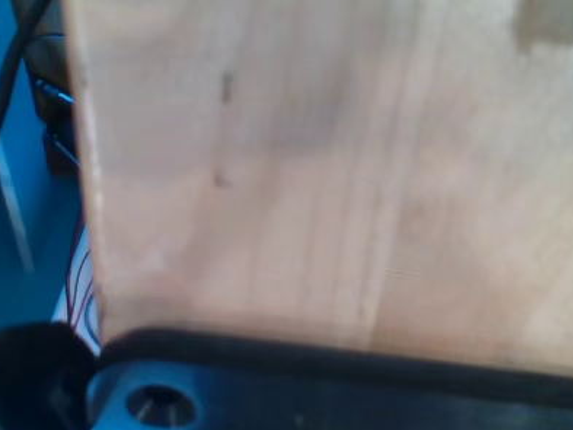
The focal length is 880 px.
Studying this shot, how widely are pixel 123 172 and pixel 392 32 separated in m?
0.040

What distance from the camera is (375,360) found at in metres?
0.138

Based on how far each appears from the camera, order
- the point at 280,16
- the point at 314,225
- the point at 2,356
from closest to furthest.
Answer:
the point at 280,16 → the point at 314,225 → the point at 2,356

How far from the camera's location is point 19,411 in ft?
0.474

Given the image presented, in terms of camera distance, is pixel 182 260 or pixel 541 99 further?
pixel 182 260

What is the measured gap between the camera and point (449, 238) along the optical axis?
0.121 meters

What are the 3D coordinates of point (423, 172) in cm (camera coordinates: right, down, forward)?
(1.7, -0.5, 11.4)

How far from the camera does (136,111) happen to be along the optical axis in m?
0.110

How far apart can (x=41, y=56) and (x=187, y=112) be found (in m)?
0.974

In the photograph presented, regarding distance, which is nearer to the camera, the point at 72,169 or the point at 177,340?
the point at 177,340

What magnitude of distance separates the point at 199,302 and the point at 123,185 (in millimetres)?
25

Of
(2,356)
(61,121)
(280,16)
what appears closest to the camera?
(280,16)

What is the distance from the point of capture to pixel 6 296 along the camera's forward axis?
1.033 metres

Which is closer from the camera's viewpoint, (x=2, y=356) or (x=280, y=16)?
(x=280, y=16)

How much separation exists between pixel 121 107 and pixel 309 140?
24mm

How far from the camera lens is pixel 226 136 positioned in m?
0.112

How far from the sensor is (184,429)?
146 millimetres

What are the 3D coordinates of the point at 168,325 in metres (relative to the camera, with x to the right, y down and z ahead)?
(-0.019, 0.017, 0.138)

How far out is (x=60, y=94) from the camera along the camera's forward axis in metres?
1.053

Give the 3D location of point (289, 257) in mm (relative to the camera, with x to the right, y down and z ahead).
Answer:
(0, 6, 126)

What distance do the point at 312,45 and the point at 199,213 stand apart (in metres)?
0.031

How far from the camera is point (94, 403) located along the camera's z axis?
0.143 meters
